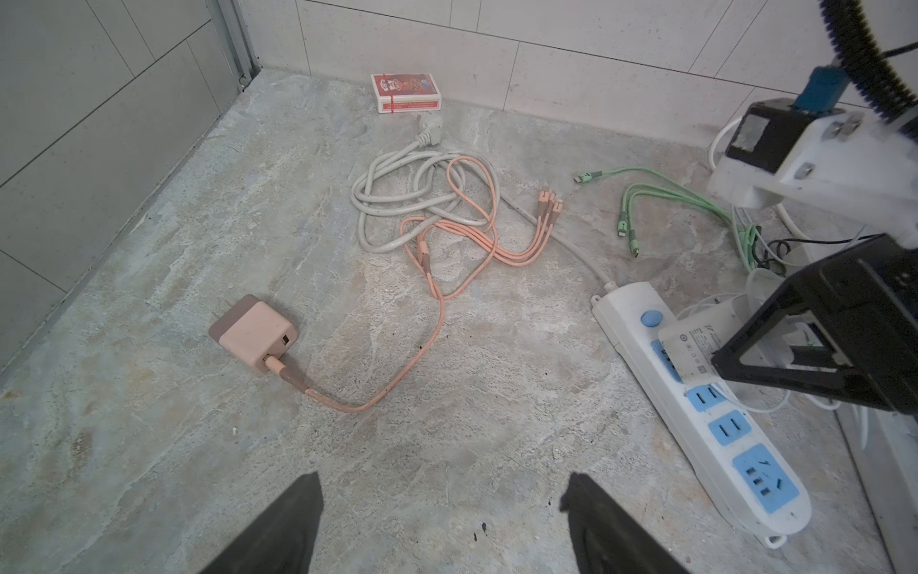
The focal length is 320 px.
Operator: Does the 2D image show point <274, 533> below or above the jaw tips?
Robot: below
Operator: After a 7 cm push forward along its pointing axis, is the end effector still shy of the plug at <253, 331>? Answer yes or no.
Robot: yes
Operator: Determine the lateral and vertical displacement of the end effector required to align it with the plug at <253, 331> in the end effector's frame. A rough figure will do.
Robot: left 14 cm / down 4 cm
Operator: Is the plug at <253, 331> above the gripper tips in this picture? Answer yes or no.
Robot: yes
